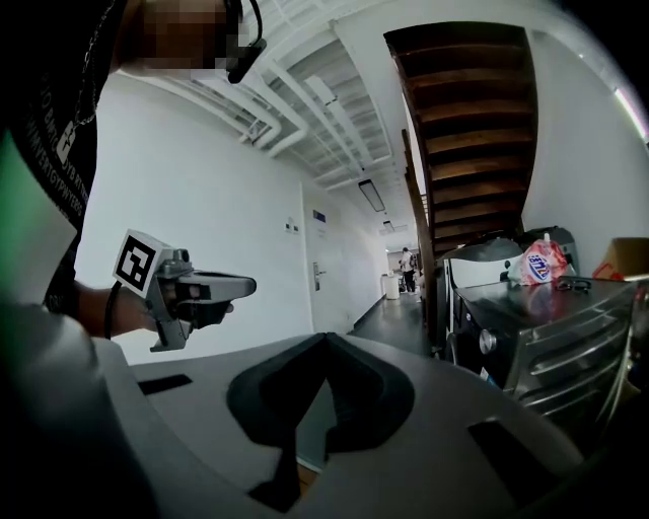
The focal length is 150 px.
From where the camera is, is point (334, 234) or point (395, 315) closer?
point (334, 234)

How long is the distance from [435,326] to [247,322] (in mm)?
2157

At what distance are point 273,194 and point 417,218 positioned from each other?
1843 mm

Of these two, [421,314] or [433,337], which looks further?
[421,314]

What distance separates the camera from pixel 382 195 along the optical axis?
2.984m

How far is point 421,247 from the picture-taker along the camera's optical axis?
1.840 m

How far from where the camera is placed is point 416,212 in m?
1.888

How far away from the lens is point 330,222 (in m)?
2.264

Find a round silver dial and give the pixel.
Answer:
(487,342)

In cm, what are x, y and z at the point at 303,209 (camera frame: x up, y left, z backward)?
(58.8, 25.2, -173.1)

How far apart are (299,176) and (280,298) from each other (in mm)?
1454

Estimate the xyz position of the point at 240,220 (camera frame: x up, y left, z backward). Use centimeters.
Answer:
(29.3, 63.5, -104.7)

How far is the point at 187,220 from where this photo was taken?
0.716m

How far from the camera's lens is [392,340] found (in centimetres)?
187.4

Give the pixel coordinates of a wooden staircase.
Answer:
[466,153]

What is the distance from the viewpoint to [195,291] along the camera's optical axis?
177 mm

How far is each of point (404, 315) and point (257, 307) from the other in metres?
2.832

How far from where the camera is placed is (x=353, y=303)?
8.567 feet

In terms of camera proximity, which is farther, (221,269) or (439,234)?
(439,234)

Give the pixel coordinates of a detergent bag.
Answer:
(536,265)
